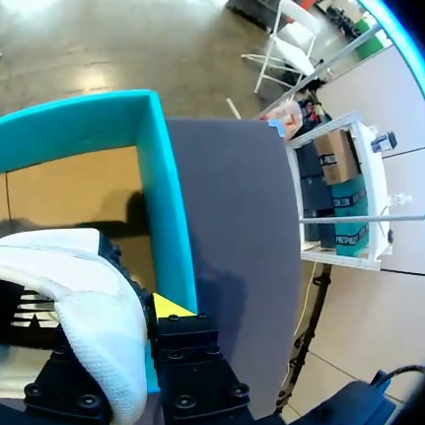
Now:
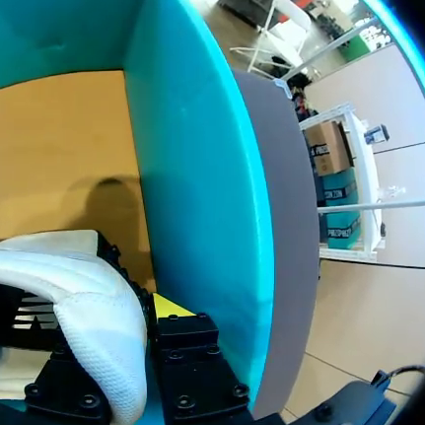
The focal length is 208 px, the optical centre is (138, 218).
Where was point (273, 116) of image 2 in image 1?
[261, 161]
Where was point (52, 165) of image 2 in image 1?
[92, 224]
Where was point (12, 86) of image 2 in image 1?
[53, 159]
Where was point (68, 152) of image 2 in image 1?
[101, 215]
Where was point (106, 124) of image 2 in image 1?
[126, 194]
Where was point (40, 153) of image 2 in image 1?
[83, 215]
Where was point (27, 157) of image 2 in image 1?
[73, 218]
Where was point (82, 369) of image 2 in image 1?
on the gripper
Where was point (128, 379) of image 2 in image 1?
on the gripper
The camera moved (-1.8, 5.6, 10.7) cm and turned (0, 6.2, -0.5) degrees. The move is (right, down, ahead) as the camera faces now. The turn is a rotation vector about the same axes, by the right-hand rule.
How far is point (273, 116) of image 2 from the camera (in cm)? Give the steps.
Match in image 1: (261, 161)
Lens distortion: too large to triangulate
Depth ≈ 24.9 cm
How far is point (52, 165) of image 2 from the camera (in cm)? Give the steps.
Match in image 1: (92, 224)
Lens distortion: too large to triangulate
Depth ≈ 17.5 cm
